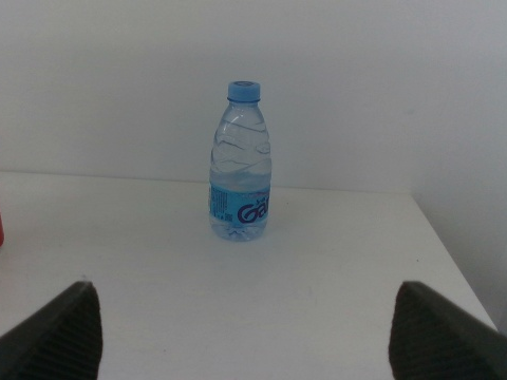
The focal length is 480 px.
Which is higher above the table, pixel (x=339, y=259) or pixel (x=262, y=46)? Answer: pixel (x=262, y=46)
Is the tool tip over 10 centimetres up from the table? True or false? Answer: True
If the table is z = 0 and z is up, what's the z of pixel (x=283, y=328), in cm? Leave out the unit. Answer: 0.0
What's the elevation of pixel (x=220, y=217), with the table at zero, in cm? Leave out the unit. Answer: 2.7
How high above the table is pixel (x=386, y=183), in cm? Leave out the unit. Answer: 1.5
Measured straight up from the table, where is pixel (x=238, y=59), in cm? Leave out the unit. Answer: 16.9
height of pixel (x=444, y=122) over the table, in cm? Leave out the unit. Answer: 10.2
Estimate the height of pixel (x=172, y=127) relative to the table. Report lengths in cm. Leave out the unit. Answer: 7.7
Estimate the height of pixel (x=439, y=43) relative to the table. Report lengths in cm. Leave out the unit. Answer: 19.7
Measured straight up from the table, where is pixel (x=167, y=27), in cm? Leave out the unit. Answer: 20.1
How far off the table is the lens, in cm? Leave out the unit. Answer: 26.2
